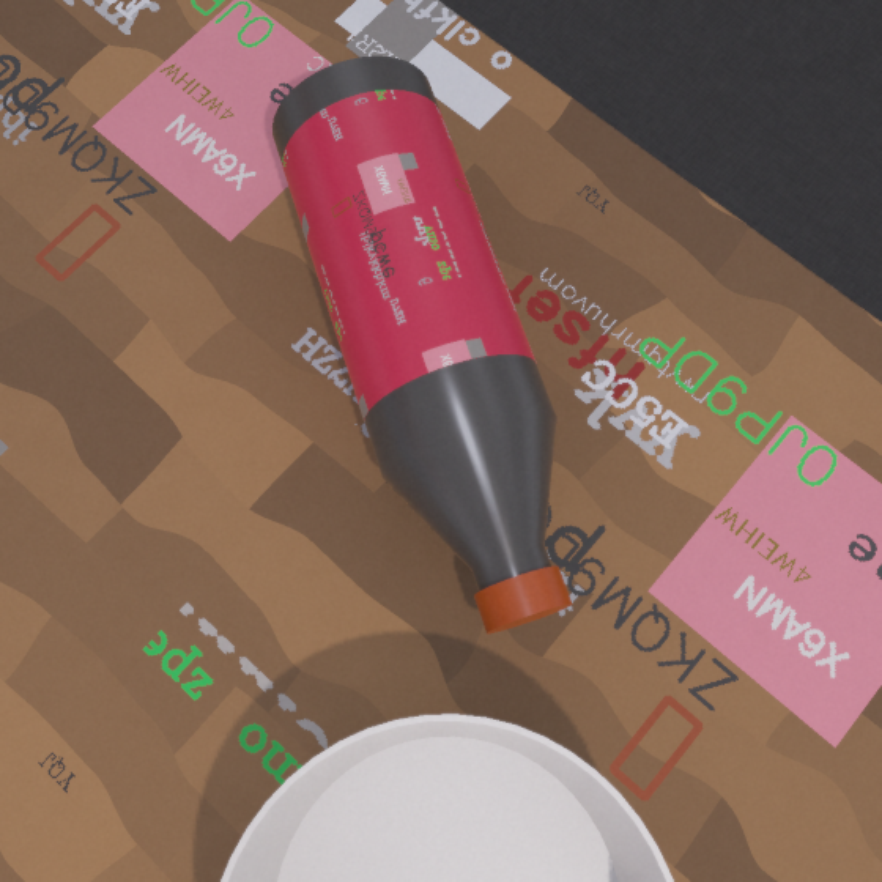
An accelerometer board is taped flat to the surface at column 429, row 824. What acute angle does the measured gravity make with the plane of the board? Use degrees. 90°
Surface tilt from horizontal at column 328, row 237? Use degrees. 51°
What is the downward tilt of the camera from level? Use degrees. 74°
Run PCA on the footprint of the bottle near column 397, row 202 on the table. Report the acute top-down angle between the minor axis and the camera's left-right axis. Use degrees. 16°
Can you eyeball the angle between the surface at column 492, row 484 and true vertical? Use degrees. 65°
